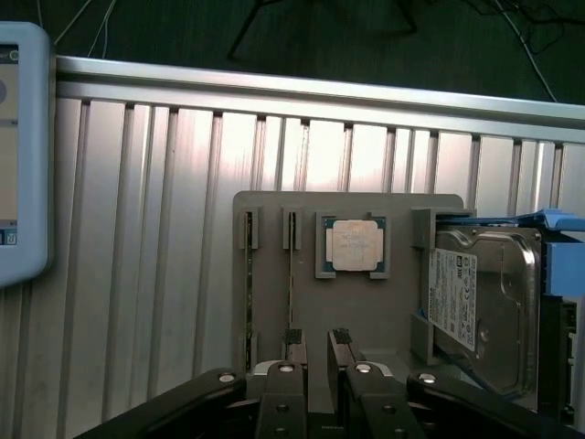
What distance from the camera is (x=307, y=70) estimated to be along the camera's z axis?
1.142m

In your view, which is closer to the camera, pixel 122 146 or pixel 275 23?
pixel 122 146

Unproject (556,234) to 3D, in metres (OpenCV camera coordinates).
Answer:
(0.132, 0.005, 0.177)

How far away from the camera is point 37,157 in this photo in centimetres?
29.0

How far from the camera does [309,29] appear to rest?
1.147 meters

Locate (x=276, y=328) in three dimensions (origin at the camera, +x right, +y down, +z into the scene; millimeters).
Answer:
(-13, 92, 317)

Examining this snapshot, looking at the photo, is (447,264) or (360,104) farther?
(360,104)

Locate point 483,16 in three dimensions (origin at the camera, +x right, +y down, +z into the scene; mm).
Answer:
(631, -685, 1172)

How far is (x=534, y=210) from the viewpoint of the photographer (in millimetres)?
334

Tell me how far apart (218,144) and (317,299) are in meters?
0.167

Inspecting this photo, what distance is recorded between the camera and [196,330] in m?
0.324

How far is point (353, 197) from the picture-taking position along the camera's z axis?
1.054ft

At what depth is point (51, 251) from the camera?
0.990ft

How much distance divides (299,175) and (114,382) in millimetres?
252

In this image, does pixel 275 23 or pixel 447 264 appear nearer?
pixel 447 264

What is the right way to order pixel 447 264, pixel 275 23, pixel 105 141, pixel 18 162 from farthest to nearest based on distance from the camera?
pixel 275 23, pixel 105 141, pixel 18 162, pixel 447 264

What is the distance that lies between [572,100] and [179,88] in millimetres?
1372

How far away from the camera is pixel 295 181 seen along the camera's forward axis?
1.072 feet

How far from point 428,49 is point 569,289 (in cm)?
119.6

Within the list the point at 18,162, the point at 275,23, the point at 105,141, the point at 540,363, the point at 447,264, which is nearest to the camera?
the point at 540,363

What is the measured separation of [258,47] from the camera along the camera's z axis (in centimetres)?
114.1

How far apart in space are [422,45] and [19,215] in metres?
1.228

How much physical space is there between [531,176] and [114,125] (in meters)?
0.386
